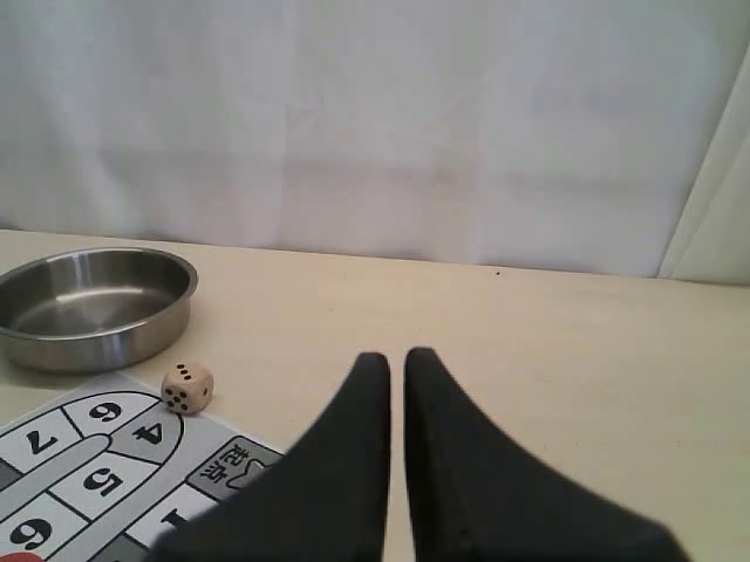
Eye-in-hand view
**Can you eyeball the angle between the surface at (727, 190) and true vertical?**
Around 2°.

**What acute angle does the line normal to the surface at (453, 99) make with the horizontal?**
Around 2°.

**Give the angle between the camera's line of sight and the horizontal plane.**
Around 26°.

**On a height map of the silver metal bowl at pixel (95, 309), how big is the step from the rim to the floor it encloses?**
Around 2 inches.

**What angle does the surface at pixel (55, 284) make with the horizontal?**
Around 69°.

